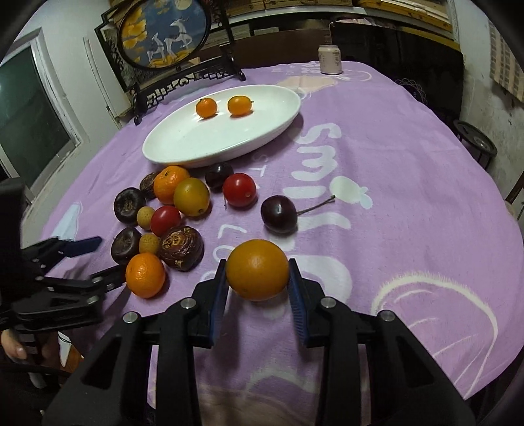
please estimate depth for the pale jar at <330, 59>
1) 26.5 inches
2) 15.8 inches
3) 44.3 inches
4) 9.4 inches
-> 2)
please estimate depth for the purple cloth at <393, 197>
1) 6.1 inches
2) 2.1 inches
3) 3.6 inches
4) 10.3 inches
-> 1)
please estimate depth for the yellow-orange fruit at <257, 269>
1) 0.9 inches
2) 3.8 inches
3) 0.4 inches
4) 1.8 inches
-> 2)
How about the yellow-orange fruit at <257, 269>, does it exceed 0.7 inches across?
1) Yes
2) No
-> 1)
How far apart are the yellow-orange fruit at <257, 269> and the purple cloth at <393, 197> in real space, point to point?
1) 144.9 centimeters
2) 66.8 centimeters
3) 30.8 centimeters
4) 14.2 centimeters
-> 4)
